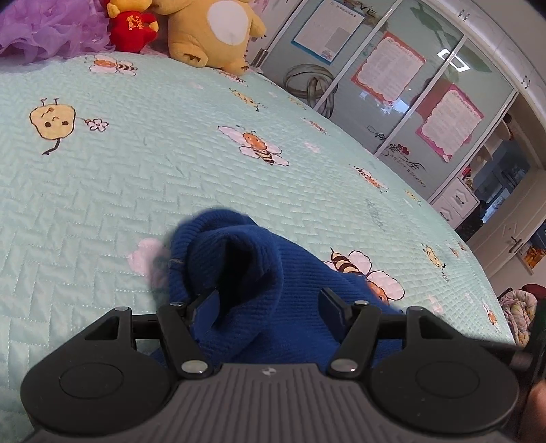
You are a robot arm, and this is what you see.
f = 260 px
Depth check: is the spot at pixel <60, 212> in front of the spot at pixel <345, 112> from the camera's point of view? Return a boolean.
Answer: true
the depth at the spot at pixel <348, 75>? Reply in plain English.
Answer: Roughly 1.82 metres from the viewpoint.
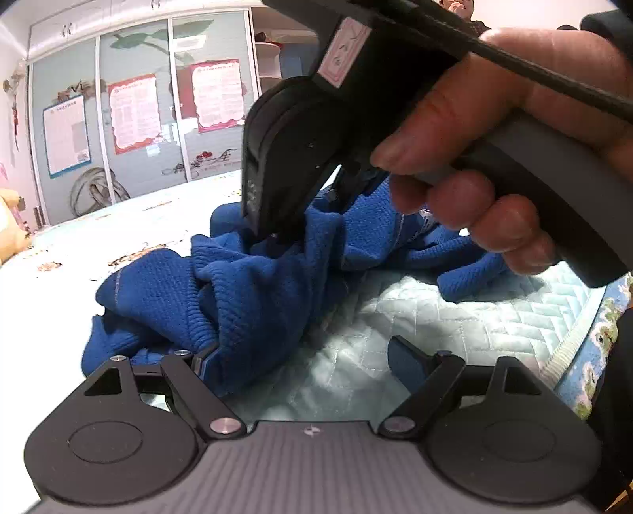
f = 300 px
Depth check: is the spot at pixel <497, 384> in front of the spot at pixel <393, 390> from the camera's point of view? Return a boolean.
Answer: true
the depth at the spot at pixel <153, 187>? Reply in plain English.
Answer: Roughly 2.10 metres from the viewpoint.
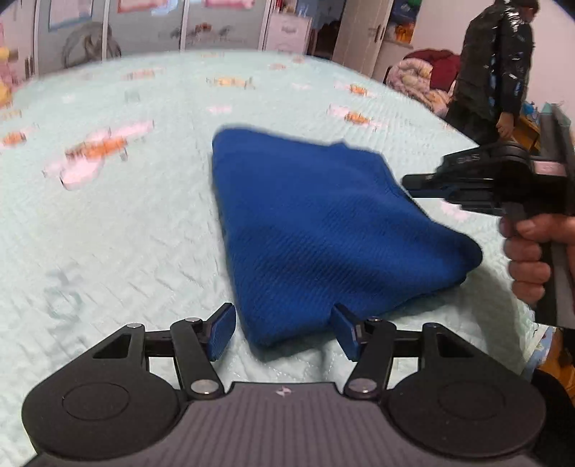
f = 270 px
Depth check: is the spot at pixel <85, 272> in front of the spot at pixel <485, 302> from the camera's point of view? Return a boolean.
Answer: true
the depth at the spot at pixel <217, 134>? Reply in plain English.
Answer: Roughly 0.29 metres from the viewpoint.
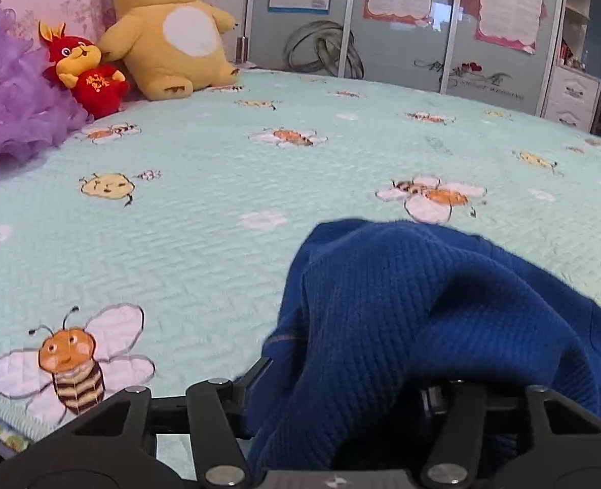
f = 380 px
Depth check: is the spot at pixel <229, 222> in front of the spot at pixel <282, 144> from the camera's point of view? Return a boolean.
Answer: true
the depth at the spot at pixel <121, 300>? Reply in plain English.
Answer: Roughly 0.29 metres from the viewpoint.
